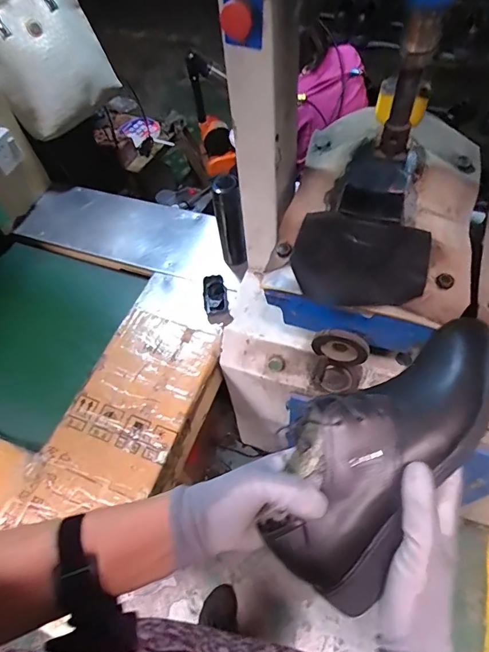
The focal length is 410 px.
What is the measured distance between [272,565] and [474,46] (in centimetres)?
196.4

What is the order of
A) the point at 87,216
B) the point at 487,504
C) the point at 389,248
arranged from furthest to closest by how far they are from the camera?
the point at 87,216, the point at 487,504, the point at 389,248

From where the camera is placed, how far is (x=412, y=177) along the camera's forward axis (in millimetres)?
749

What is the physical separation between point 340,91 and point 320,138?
582mm

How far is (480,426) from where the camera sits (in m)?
0.343

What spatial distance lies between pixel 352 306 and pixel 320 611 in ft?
3.576

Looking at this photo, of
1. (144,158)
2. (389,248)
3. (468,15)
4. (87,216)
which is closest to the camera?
(389,248)

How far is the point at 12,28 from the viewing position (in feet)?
3.762

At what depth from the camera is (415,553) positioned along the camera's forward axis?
295mm

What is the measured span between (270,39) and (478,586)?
1.536 m

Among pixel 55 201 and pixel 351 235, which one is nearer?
pixel 351 235

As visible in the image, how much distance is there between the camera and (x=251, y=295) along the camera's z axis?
0.900 m

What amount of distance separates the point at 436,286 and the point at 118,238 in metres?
0.853

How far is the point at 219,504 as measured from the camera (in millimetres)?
344

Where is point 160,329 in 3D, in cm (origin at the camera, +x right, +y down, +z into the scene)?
(-20.1, 0.8, 97.3)

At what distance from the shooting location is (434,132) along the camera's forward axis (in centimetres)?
79.5

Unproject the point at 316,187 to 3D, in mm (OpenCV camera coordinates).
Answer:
(133, -256, 757)

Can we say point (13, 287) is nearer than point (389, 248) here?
No

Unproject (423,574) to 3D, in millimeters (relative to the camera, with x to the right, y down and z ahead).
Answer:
(126, 175, 288)

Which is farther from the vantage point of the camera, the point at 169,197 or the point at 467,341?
the point at 169,197

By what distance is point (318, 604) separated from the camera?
1259 mm

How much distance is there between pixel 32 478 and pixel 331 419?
0.707 meters

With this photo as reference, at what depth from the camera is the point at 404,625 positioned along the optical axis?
28.6 cm
